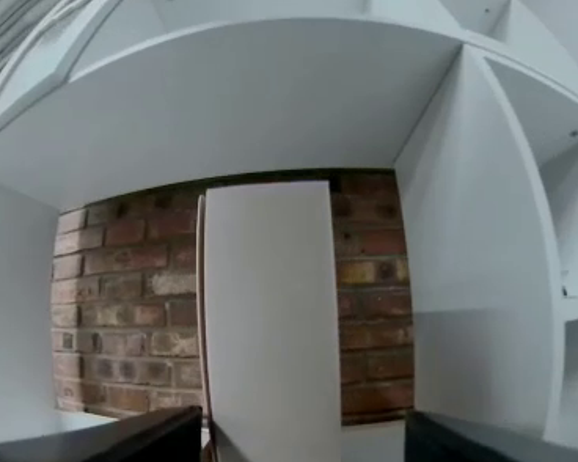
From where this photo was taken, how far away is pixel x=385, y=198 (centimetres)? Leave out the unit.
45.3
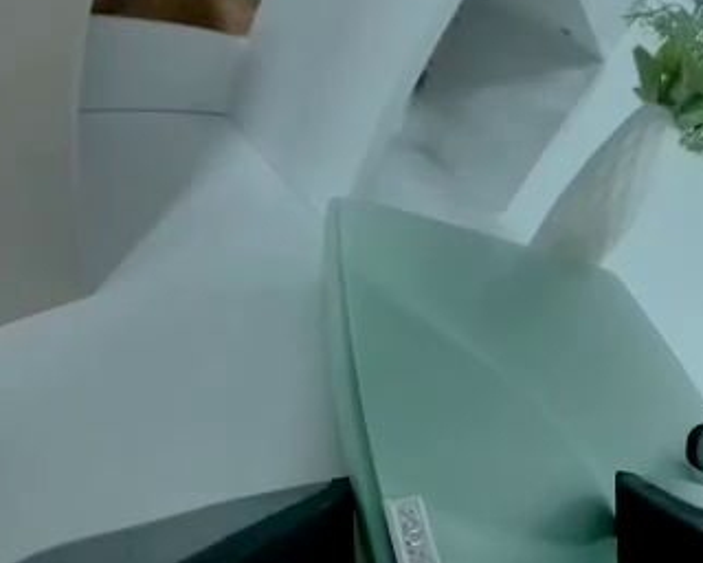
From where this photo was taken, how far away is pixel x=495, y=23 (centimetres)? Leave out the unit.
36.7
